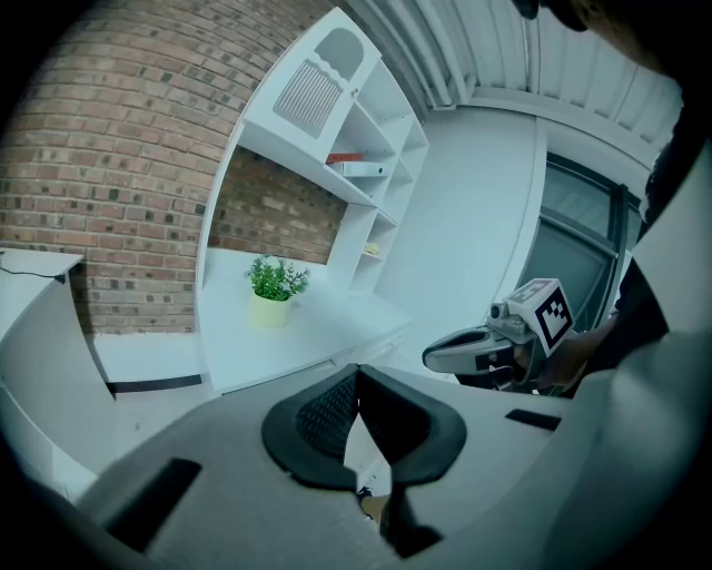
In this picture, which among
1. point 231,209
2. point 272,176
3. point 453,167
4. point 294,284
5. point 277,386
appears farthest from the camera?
point 453,167

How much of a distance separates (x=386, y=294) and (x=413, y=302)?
0.235 metres

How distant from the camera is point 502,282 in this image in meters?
0.926

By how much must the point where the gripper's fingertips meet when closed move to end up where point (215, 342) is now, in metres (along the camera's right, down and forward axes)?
(-0.309, 0.074, 0.176)

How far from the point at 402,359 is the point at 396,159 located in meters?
1.420

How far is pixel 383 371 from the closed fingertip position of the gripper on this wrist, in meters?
0.013

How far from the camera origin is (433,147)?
1178mm

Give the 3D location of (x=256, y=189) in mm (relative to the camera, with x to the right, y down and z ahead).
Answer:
(-460, -429, 651)

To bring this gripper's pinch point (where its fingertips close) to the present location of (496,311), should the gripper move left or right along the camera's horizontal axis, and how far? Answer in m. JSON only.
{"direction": "right", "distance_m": 0.185}

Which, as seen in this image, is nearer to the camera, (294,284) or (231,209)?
(294,284)

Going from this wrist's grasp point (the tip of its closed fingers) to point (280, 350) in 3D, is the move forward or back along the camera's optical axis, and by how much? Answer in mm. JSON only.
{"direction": "forward", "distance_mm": 252}

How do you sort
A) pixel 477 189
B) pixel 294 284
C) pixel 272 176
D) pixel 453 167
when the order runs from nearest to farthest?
1. pixel 294 284
2. pixel 272 176
3. pixel 477 189
4. pixel 453 167

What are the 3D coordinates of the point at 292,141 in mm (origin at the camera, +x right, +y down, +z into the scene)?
(-197, -432, 408)

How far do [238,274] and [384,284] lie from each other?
1.081 metres

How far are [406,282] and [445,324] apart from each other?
437 millimetres

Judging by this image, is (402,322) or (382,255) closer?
(402,322)

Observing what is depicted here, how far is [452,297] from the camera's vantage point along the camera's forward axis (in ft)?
3.646

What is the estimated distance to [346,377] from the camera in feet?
0.312

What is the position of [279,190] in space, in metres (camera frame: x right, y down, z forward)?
(-0.380, -0.457, 0.734)

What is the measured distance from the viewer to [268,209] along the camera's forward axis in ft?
2.422

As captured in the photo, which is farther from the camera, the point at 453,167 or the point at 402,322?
the point at 453,167

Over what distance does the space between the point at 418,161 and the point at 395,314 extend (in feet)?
3.458

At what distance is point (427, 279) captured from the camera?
121.1 centimetres

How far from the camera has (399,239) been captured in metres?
1.342

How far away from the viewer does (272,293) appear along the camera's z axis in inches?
15.93

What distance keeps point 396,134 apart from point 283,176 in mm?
691

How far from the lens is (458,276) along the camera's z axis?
1089 millimetres
